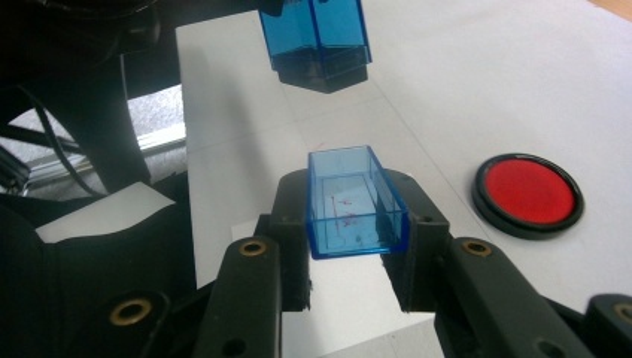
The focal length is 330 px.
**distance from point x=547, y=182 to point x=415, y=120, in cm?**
around 11.5cm

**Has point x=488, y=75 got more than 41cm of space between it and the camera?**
nope

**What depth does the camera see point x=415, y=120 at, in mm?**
around 297mm

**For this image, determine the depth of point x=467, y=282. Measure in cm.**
around 6.1cm

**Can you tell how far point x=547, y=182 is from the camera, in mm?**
around 229mm

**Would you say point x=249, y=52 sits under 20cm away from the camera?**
nope

